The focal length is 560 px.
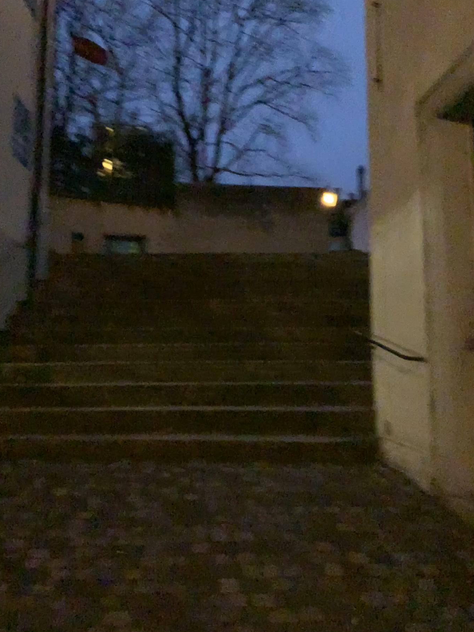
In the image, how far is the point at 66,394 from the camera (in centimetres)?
466

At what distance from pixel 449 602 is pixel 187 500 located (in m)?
1.38

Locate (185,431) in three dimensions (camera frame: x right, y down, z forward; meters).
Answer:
(-0.38, 0.84, 4.13)

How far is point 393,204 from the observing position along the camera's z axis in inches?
137

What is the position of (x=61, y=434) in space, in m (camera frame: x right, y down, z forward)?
(-1.29, 0.87, 4.14)

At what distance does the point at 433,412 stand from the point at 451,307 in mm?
571

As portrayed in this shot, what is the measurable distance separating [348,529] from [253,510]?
1.59ft

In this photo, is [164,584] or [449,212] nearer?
[164,584]

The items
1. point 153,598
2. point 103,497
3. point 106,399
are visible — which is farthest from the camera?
point 106,399

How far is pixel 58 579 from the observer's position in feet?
7.36

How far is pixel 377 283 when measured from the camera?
12.3ft

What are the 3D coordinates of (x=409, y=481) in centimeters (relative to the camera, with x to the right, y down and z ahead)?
(99, 95, 326)

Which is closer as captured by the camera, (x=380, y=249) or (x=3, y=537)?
(x=3, y=537)

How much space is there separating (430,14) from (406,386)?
2.07 meters

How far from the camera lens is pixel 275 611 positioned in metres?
2.05

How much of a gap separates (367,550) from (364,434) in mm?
1698

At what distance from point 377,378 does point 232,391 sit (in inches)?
54.0

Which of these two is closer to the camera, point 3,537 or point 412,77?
point 3,537

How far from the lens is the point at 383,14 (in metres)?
3.65

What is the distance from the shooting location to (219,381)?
4.91m

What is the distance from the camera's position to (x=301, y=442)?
400cm

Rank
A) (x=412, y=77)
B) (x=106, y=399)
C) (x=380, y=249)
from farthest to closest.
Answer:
(x=106, y=399) > (x=380, y=249) > (x=412, y=77)

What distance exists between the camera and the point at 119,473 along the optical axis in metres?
3.40
